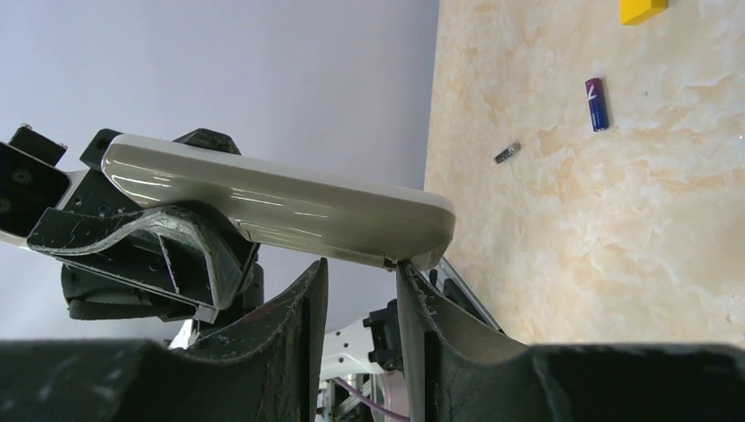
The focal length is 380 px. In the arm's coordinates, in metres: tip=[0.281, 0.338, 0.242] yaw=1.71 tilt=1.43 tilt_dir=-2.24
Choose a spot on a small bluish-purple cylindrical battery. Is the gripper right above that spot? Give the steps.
Small bluish-purple cylindrical battery: at (593, 85)
Going straight down, the gripper lands at: (362, 266)
Gap right in the image ≈ -0.123 m, ignoring height (the point only appears right of the landing spot because of the viewpoint)
Gap up in the image ≈ 0.114 m
Image right, in the arm's axes = (cos(yaw), sin(yaw)) = (cos(1.71), sin(1.71)) = (-0.139, 0.990)
Image up, in the arm's axes = (-sin(yaw), cos(yaw)) = (-0.990, -0.139)
Move = gap right × image right + gap up × image up = -0.123 × (-0.139, 0.990) + 0.114 × (-0.990, -0.139) = (-0.096, -0.138) m
Goal = tip + move = (0.281, 0.338) + (-0.096, -0.138) = (0.185, 0.200) m
Distance to move = √((-0.096)² + (-0.138)²) = 0.168 m
Lined up (within 0.02 m)? 0.168 ≥ 0.02, so no
